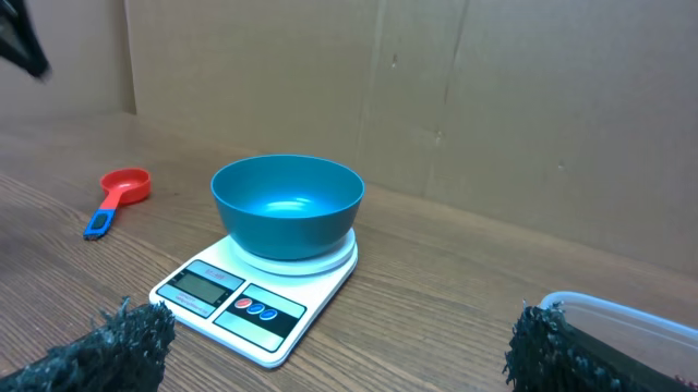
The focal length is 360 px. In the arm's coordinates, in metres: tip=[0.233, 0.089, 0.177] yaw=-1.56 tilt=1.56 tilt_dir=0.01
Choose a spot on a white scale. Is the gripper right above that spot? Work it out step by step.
White scale: pixel (245, 298)
Spot straight below the gripper: below the picture
Gap right in the picture ≈ -0.078 m
Gap up in the picture ≈ 0.192 m
Picture right, in the arm's axes = (cos(yaw), sin(yaw)) = (cos(-1.56), sin(-1.56)) = (0.011, -1.000)
Picture up, in the arm's axes = (-sin(yaw), cos(yaw)) = (1.000, 0.011)
Move = gap right * picture right + gap up * picture up = -0.078 * (0.011, -1.000) + 0.192 * (1.000, 0.011) = (0.191, 0.080) m
Goal = tip + move = (0.233, 0.089) + (0.191, 0.080) = (0.424, 0.169) m
Distance to move = sqrt(0.191^2 + 0.080^2) = 0.207 m
Lined up (within 0.02 m)? 0.207 >= 0.02, so no
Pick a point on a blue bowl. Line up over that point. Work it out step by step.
Blue bowl: pixel (287, 196)
Spot straight below the gripper: below the picture
Gap right in the picture ≈ -0.066 m
Gap up in the picture ≈ 0.355 m
Picture right, in the arm's axes = (cos(yaw), sin(yaw)) = (cos(-1.56), sin(-1.56)) = (0.011, -1.000)
Picture up, in the arm's axes = (-sin(yaw), cos(yaw)) = (1.000, 0.011)
Move = gap right * picture right + gap up * picture up = -0.066 * (0.011, -1.000) + 0.355 * (1.000, 0.011) = (0.354, 0.070) m
Goal = tip + move = (0.233, 0.089) + (0.354, 0.070) = (0.587, 0.159) m
Distance to move = sqrt(0.354^2 + 0.070^2) = 0.361 m
Lined up to begin with (within 0.02 m)? 0.361 >= 0.02, so no
